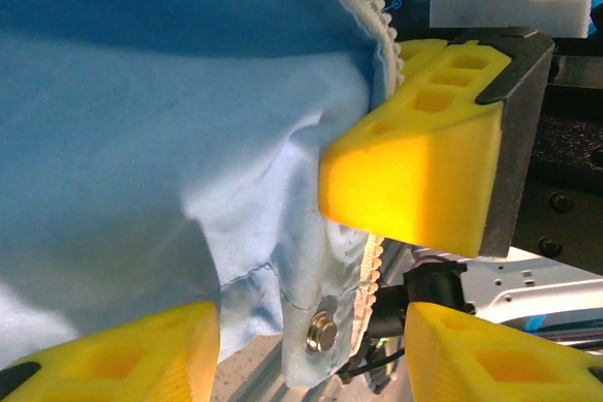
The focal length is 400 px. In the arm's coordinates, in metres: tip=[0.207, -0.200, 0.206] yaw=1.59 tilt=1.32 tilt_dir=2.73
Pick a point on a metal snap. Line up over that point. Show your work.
Metal snap: at (323, 331)
Going straight down, the gripper lands at: (311, 322)
Gap right in the image ≈ 0.005 m
Gap up in the image ≈ -0.001 m
Image right, in the arm's axes = (cos(yaw), sin(yaw)) = (cos(1.59), sin(1.59)) = (-0.019, 1.000)
Image up, in the arm's axes = (-sin(yaw), cos(yaw)) = (-1.000, -0.019)
Move = gap right × image right + gap up × image up = 0.005 × (-0.019, 1.000) + (-0.001) × (-1.000, -0.019) = (0.001, 0.005) m
Target = tip + move = (0.207, -0.200) + (0.001, 0.005) = (0.208, -0.195) m
Length of the move = √(0.001² + 0.005²) = 0.005 m
Lined up before the move (within 0.02 m)? 0.005 < 0.02, so yes
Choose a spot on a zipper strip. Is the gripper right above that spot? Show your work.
Zipper strip: at (373, 5)
Going straight down, the gripper lands at: (311, 322)
Gap right in the image ≈ -0.033 m (measured parallel to the ground, though from here the point appears right of the landing spot)
Gap up in the image ≈ 0.054 m
Image right, in the arm's axes = (cos(yaw), sin(yaw)) = (cos(1.59), sin(1.59)) = (-0.019, 1.000)
Image up, in the arm's axes = (-sin(yaw), cos(yaw)) = (-1.000, -0.019)
Move = gap right × image right + gap up × image up = -0.033 × (-0.019, 1.000) + 0.054 × (-1.000, -0.019) = (-0.053, -0.034) m
Target = tip + move = (0.207, -0.200) + (-0.053, -0.034) = (0.154, -0.234) m
Length of the move = √((-0.053)² + (-0.034)²) = 0.063 m
Lined up (within 0.02 m)? 0.063 ≥ 0.02, so no
